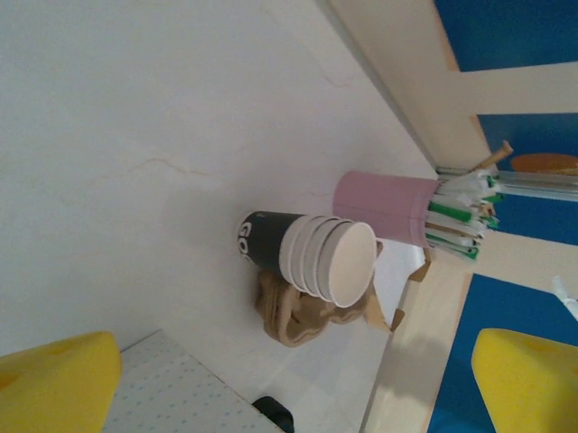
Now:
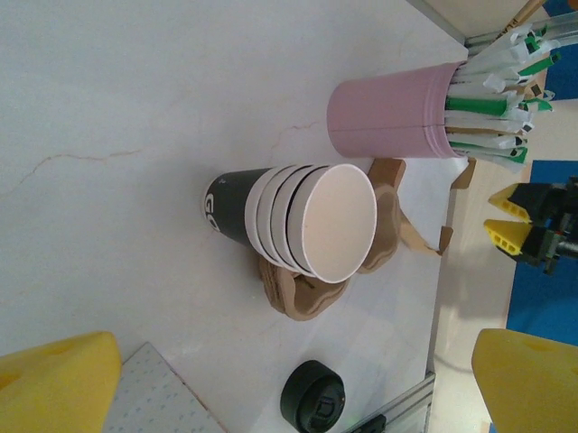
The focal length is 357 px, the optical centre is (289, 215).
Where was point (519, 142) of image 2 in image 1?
[474, 243]
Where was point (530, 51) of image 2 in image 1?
[489, 187]
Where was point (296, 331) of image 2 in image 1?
[267, 364]
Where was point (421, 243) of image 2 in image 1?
[379, 316]
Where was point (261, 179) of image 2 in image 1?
[300, 220]
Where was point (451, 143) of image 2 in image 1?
[426, 235]
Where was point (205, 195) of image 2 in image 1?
[241, 222]
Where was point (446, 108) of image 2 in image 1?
[428, 209]
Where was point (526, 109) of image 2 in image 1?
[482, 222]
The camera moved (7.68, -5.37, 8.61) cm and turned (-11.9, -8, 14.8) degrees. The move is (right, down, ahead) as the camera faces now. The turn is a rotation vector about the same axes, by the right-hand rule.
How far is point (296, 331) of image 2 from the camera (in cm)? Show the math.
Match in image 1: (267, 364)
Lens distortion: small
Corrected for the turn = (267, 364) rotated by (11.9, 8, -14.8) degrees = (344, 279)
Disparity in y = 279 - 331 = -52 px
Pixels from centre = 279 - 215 = 64 px
Depth = (focal length × move down - pixels from centre × move ahead) / disparity = (357 × (-5.37) - 64 × 8.61) / (-52) = (-1917.09 - 551.04) / (-52) = -2468.13 / (-52) = 47.5 cm
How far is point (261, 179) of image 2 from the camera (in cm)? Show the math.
Match in image 1: (300, 220)
Lens distortion: small
Corrected for the turn = (300, 220) rotated by (11.9, 8, -14.8) degrees = (342, 136)
Disparity in x = 342 - 261 = 81 px
Pixels from centre = 342 - 289 = 53 px
Depth = (focal length × move right - pixels from centre × move ahead) / disparity = (357 × 7.68 - 53 × 8.61) / 81 = (2741.76 - 456.33) / 81 = 2285.43 / 81 = 28.2 cm
